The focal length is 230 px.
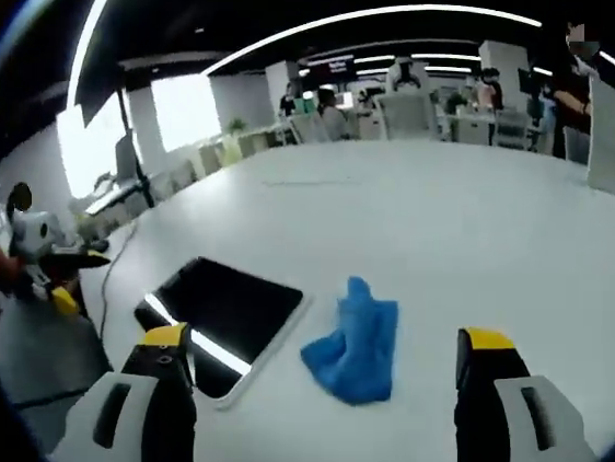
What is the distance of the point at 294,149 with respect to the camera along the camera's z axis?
1.121 meters

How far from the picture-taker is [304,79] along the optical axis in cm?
355.7

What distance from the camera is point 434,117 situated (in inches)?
55.98

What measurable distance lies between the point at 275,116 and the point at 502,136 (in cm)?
586.5

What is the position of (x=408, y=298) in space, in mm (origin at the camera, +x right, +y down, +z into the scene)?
(110, 74, 227)

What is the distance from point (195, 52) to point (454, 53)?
19.596 feet

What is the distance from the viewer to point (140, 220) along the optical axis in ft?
2.158

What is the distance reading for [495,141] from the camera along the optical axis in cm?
199.8

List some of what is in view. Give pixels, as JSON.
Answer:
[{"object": "mirror", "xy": [229, 307]}]

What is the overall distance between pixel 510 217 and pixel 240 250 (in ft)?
1.617

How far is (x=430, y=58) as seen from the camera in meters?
3.965

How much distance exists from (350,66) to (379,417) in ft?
10.423

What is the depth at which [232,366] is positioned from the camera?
18.6 centimetres

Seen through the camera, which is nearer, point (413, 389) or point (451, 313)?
point (413, 389)

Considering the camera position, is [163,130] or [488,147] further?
[163,130]

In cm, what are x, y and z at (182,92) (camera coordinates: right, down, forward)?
(-299.7, -324.0, 414.7)

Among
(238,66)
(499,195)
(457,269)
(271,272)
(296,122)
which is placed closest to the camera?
(457,269)

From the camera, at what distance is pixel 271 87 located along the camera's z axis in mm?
5673
